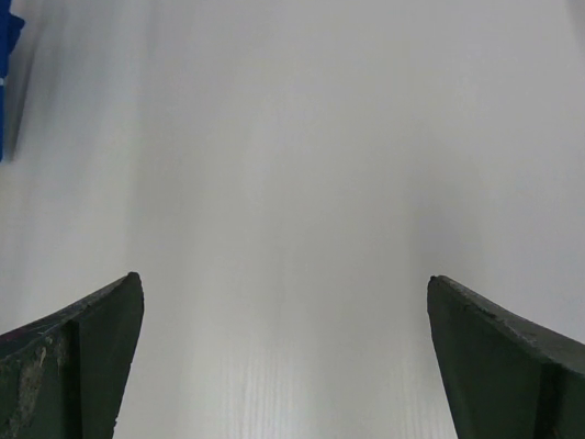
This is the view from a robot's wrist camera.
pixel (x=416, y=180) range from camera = 34.4cm
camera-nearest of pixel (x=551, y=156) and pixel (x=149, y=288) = pixel (x=551, y=156)
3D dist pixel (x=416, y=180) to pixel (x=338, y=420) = 17.8cm
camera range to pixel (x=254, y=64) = 44.2cm
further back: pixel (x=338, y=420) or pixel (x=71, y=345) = pixel (x=338, y=420)
